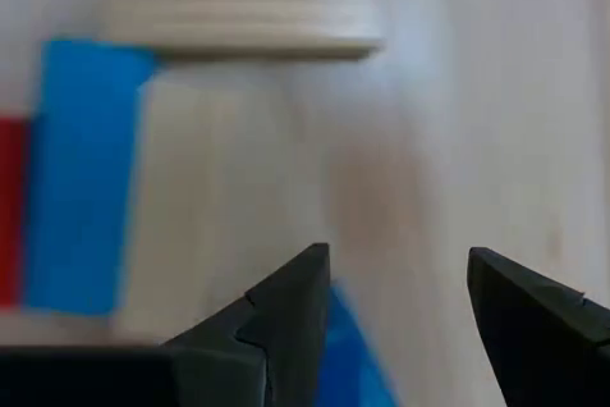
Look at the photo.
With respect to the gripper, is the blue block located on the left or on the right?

left

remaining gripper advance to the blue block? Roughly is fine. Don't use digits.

one centimetre

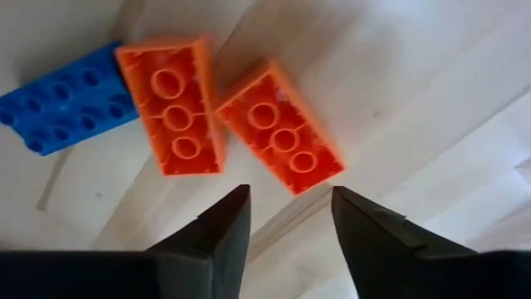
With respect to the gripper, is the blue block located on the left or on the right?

left

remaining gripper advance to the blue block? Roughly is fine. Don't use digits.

two centimetres

